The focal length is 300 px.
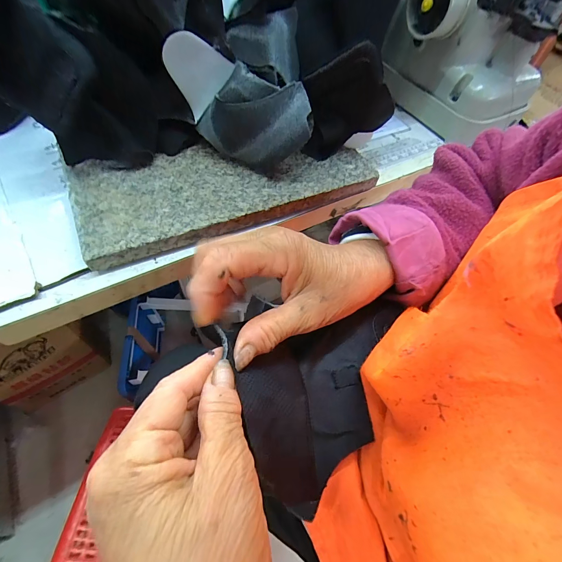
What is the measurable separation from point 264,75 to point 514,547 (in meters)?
0.443

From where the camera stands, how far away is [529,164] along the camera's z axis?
8.60 inches

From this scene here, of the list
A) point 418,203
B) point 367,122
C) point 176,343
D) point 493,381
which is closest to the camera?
point 493,381

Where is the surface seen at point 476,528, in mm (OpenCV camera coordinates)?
(79, 100, 121)

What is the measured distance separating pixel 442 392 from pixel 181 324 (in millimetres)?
992

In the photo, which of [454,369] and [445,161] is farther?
[445,161]

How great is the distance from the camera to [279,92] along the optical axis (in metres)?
0.356

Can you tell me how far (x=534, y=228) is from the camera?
0.106 meters

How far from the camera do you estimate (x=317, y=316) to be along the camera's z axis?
0.605ft

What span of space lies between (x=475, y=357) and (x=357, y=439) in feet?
0.362

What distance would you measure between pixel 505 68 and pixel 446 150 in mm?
368

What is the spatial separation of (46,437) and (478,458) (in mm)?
1092

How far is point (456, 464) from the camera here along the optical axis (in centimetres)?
14.4

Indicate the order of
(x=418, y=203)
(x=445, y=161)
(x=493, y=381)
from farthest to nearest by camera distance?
(x=445, y=161) > (x=418, y=203) > (x=493, y=381)

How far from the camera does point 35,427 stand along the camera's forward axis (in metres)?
0.836

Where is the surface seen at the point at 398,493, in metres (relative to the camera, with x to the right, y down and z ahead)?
(0.063, 0.114, 0.160)

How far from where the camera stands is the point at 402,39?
54.4cm

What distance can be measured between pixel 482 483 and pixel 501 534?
0.017 metres

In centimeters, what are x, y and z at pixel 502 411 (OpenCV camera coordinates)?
(10.7, 6.3, 14.4)

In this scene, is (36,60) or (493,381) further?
(36,60)

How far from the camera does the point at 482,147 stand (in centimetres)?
26.9

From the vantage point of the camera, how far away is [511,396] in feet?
0.462

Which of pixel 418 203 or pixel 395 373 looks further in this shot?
pixel 418 203
